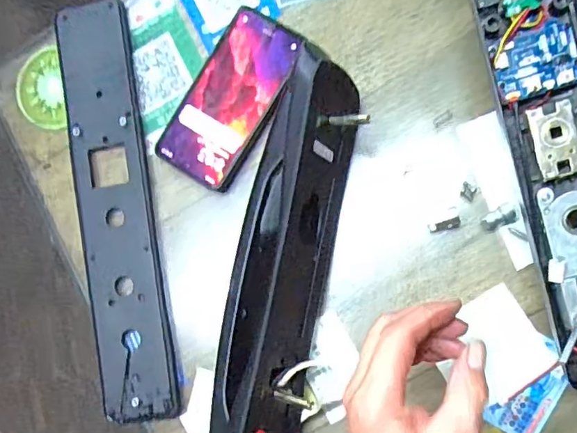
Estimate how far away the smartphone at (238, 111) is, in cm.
47.6
